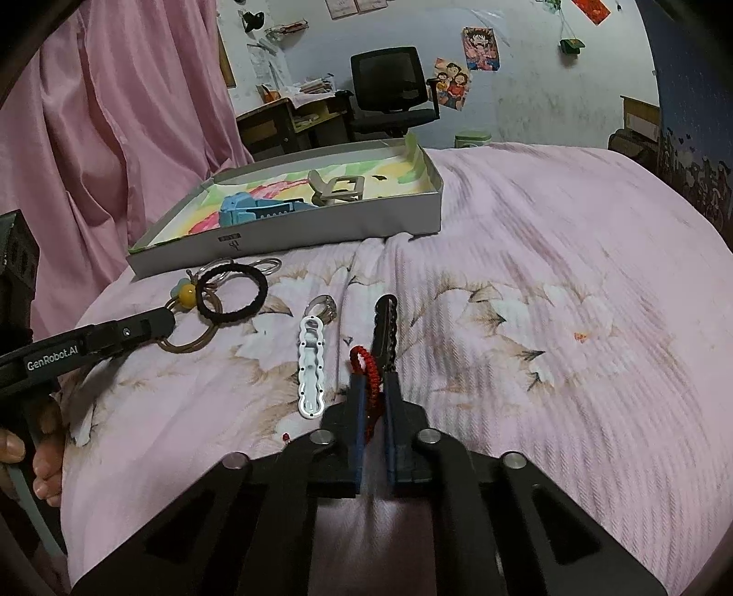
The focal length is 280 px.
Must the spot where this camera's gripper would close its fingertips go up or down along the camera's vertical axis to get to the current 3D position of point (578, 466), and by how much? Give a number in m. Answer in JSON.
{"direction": "down", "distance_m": 0.019}

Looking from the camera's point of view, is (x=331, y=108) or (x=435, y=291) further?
(x=331, y=108)

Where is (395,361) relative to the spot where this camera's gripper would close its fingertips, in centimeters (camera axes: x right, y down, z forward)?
(1.1, -1.2, 0.2)

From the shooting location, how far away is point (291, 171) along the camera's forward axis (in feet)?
1.32

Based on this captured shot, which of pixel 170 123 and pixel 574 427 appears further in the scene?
pixel 170 123

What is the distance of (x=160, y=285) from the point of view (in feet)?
0.71

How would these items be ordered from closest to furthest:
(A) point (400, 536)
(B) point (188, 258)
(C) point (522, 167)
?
(A) point (400, 536)
(B) point (188, 258)
(C) point (522, 167)

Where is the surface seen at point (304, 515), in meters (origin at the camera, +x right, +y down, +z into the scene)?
(-0.014, 0.045, 0.049)

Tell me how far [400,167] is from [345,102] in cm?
151.3

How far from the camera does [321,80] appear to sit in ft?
4.25

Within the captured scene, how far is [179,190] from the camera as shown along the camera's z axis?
681mm

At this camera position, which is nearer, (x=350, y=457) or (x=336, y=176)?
(x=350, y=457)

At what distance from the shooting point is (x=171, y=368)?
0.430 ft

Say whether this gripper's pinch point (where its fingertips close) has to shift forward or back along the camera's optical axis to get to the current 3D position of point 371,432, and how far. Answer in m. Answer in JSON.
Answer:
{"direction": "back", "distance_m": 0.030}

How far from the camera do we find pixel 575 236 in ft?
0.57

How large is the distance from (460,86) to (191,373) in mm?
2222

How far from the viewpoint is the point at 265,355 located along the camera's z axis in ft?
0.48

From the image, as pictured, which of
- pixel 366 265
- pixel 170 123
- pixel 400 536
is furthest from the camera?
pixel 170 123

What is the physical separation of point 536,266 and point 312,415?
0.16 meters

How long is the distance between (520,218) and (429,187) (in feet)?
0.32

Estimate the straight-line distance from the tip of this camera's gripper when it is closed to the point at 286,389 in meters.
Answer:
0.04

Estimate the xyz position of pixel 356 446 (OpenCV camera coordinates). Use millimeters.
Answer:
(-4, 40, 75)

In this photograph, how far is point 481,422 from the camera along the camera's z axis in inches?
3.56

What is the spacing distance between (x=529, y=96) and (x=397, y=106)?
1013 millimetres

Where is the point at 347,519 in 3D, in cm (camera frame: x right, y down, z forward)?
(-0.7, 6.8, 7.3)

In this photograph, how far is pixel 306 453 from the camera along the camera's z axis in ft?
0.23

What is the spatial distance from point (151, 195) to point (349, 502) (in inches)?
35.55
